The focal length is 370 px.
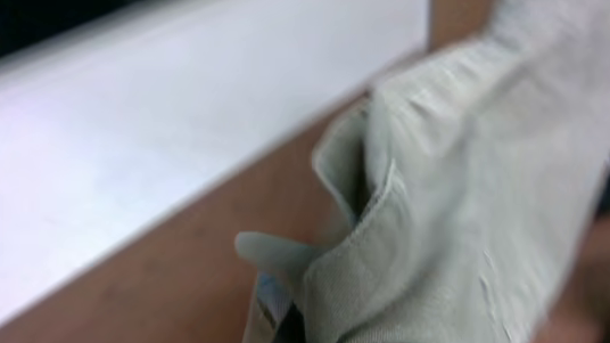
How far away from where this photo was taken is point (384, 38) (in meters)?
1.040

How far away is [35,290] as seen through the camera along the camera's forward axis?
0.704 metres

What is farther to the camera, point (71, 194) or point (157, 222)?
point (157, 222)

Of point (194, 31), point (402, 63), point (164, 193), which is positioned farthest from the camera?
point (402, 63)

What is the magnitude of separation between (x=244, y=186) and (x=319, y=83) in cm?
32.9

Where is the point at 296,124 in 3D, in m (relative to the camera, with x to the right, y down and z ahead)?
(-0.022, -0.121, 0.967)

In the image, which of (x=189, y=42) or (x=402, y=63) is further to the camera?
(x=402, y=63)

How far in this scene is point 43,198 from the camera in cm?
64.5

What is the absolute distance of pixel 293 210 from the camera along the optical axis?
77.0cm

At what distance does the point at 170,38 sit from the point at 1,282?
52.6cm

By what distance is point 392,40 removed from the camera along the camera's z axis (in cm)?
106.4

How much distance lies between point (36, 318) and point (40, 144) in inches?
13.21

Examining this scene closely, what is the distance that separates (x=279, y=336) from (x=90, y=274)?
81.5cm

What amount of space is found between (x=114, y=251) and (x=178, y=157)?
0.774 feet

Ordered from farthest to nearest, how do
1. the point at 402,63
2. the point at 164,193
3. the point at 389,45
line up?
the point at 402,63
the point at 389,45
the point at 164,193

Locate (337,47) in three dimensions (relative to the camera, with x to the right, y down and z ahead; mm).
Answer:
(83, -314, 941)

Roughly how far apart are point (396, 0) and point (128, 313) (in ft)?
3.214

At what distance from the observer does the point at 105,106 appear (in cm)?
64.6

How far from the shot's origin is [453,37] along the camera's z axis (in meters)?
1.074

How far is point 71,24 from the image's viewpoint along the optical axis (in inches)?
23.48

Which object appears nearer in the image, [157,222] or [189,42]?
[189,42]

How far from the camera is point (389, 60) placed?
1103 millimetres

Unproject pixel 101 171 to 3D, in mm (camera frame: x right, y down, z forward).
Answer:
(-375, 0, 690)
